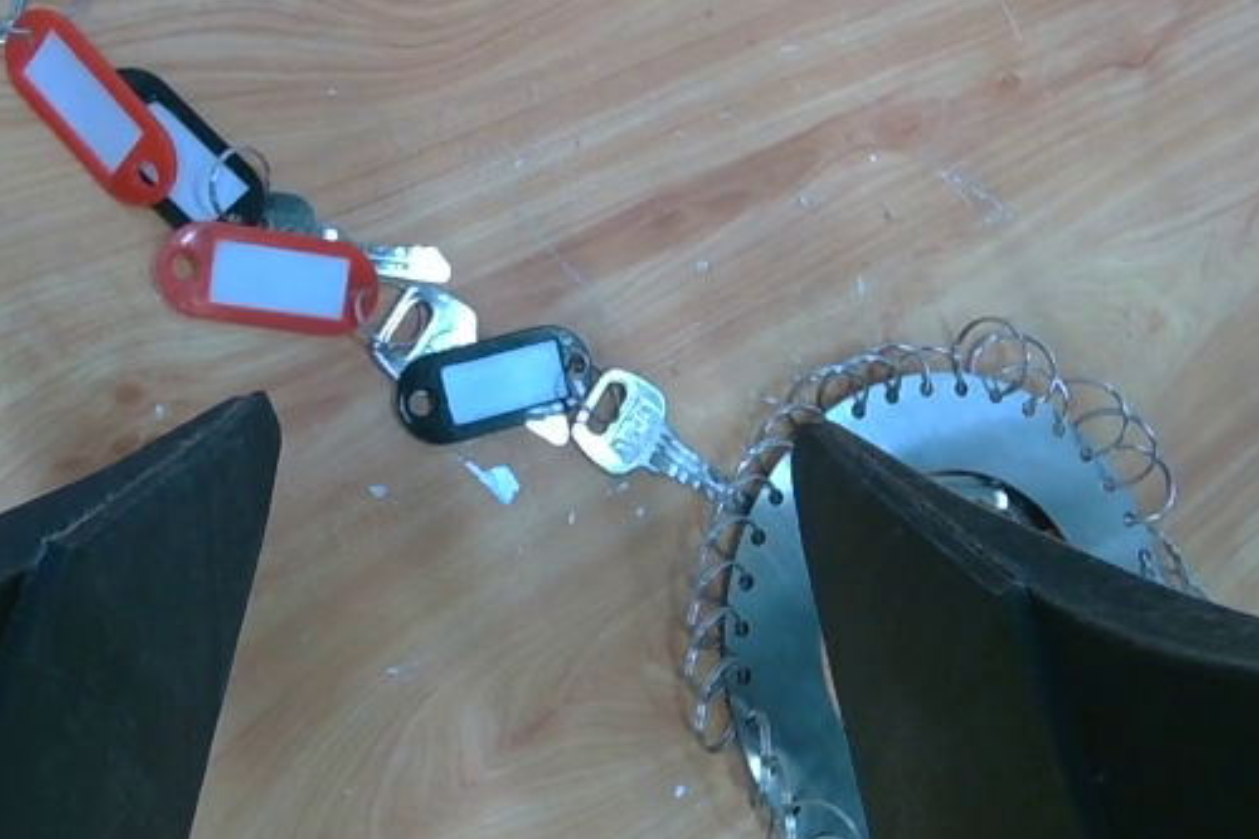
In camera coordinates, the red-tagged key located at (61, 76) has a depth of 21.2 cm.
